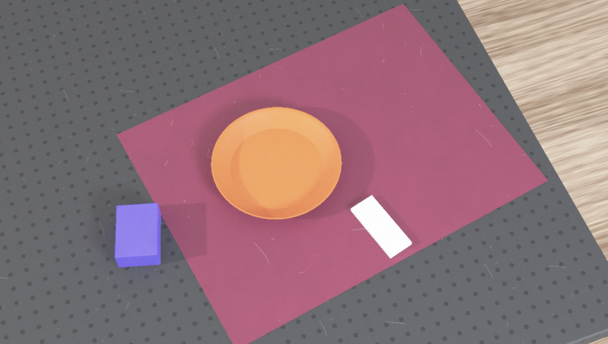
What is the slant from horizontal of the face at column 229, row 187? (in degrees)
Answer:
30 deg.
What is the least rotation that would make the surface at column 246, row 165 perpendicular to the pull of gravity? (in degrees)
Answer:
0 deg.
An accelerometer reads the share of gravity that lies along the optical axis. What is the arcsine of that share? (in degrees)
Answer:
60 deg.
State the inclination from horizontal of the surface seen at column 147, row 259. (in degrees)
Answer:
89 deg.
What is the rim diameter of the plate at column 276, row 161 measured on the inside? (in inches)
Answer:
5.7 in.
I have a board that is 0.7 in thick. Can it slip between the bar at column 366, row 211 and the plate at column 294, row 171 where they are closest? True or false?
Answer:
True.
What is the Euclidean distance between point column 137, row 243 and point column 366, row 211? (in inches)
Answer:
10.0 in.
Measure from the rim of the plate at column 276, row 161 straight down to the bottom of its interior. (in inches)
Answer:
0.6 in.
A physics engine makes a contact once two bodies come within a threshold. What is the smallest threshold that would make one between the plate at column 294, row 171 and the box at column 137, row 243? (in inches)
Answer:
2.7 in.
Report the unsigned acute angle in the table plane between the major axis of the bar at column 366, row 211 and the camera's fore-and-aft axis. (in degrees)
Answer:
36 deg.
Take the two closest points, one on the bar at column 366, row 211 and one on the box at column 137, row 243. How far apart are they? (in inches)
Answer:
8.4 in.
